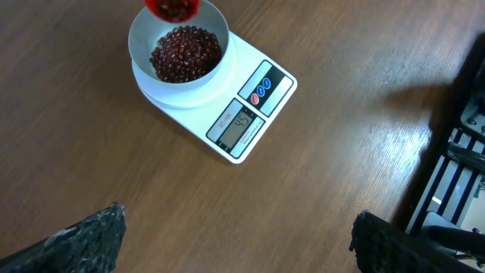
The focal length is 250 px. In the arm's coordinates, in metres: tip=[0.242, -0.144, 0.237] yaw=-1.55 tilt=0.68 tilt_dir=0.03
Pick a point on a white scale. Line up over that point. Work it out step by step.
White scale: at (226, 111)
Spot straight below the gripper: (243, 201)
Offset right in the picture ≈ -0.024 m
Offset up in the picture ≈ 0.122 m
Picture right, in the arm's axes = (cos(yaw), sin(yaw)) = (cos(-1.55), sin(-1.55)) = (0.021, -1.000)
Picture up, in the arm's axes = (-sin(yaw), cos(yaw)) = (1.000, 0.021)
Move = offset right × picture right + offset up × picture up = -0.024 × (0.021, -1.000) + 0.122 × (1.000, 0.021) = (0.121, 0.027) m
Goal = tip + move = (0.242, -0.144) + (0.121, 0.027) = (0.363, -0.117) m
Length of the move = √(0.121² + 0.027²) = 0.124 m
Lined up to begin with (within 0.02 m)? 0.124 ≥ 0.02, so no
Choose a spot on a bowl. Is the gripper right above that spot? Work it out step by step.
Bowl: at (150, 29)
Spot straight below the gripper: (243, 201)
Offset right in the picture ≈ -0.122 m
Offset up in the picture ≈ 0.219 m
Picture right, in the arm's axes = (cos(yaw), sin(yaw)) = (cos(-1.55), sin(-1.55)) = (0.021, -1.000)
Picture up, in the arm's axes = (-sin(yaw), cos(yaw)) = (1.000, 0.021)
Move = offset right × picture right + offset up × picture up = -0.122 × (0.021, -1.000) + 0.219 × (1.000, 0.021) = (0.216, 0.127) m
Goal = tip + move = (0.242, -0.144) + (0.216, 0.127) = (0.458, -0.017) m
Length of the move = √(0.216² + 0.127²) = 0.251 m
Lined up (within 0.02 m)? 0.251 ≥ 0.02, so no
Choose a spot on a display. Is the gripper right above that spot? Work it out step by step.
Display: at (243, 120)
Spot straight below the gripper: (243, 201)
Offset right in the picture ≈ -0.001 m
Offset up in the picture ≈ 0.110 m
Picture right, in the arm's axes = (cos(yaw), sin(yaw)) = (cos(-1.55), sin(-1.55)) = (0.021, -1.000)
Picture up, in the arm's axes = (-sin(yaw), cos(yaw)) = (1.000, 0.021)
Move = offset right × picture right + offset up × picture up = -0.001 × (0.021, -1.000) + 0.110 × (1.000, 0.021) = (0.110, 0.003) m
Goal = tip + move = (0.242, -0.144) + (0.110, 0.003) = (0.352, -0.141) m
Length of the move = √(0.110² + 0.003²) = 0.110 m
Lined up (within 0.02 m)? 0.110 ≥ 0.02, so no
